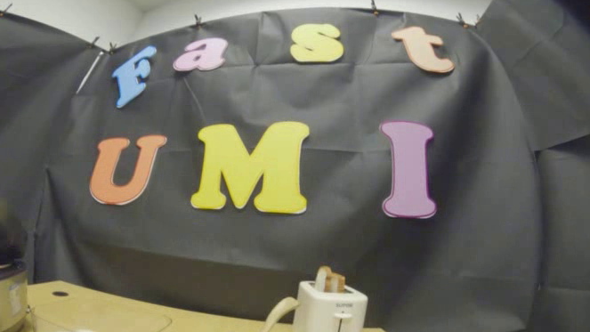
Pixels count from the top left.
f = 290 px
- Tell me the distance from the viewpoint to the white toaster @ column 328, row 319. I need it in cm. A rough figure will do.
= 48
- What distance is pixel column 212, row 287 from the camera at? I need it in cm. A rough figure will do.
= 74
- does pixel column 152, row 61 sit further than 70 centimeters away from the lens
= yes
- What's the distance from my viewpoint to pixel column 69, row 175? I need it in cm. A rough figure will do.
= 97
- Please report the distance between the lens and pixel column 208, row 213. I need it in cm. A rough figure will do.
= 83
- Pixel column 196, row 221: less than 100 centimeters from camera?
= yes
